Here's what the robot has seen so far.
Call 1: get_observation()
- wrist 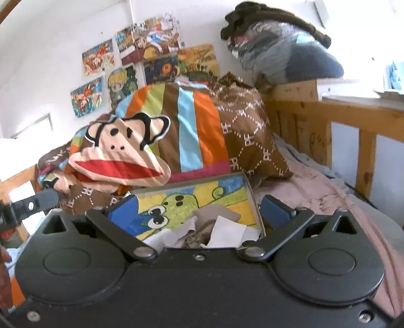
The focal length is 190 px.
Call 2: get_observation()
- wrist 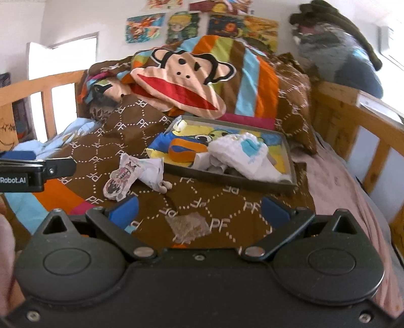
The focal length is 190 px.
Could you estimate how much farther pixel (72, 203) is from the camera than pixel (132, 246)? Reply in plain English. by 0.269 metres
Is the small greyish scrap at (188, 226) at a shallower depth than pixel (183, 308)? nope
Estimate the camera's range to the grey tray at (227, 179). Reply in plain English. Estimated at 0.422 metres.
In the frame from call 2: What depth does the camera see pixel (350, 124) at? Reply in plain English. 0.517 metres, roughly.
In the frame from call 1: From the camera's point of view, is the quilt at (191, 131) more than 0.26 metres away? yep
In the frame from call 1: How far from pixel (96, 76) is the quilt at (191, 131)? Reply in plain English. I get 1.319 metres.
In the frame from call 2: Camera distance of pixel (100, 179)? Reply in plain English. Roughly 0.414 metres.
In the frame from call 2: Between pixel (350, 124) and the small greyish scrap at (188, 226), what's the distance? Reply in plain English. Approximately 0.629 metres.
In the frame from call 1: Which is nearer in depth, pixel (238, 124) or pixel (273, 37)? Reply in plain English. It looks like pixel (238, 124) is nearer.
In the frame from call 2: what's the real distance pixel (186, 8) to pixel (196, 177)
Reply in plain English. Roughly 1.550 metres.
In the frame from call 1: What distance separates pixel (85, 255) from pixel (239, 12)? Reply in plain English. Straight line: 1.186 metres.
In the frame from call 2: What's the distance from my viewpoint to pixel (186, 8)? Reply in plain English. Estimated at 1.241 metres.
